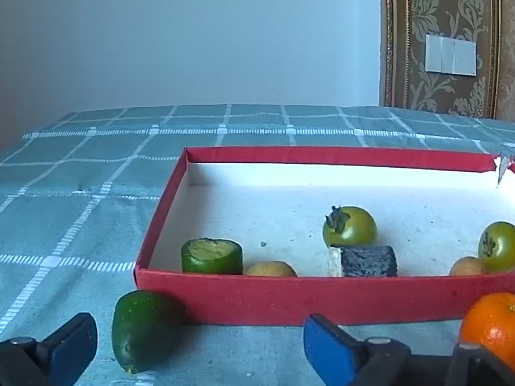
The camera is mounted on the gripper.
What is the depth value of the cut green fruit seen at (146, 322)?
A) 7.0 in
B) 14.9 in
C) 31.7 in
A)
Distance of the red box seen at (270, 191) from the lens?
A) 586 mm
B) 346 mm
B)
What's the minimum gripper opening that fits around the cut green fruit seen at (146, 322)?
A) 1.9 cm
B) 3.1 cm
B)
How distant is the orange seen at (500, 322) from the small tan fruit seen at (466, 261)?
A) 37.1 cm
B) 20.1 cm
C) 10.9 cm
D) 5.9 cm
D)
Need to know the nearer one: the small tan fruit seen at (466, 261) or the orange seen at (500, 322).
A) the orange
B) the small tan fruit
A)
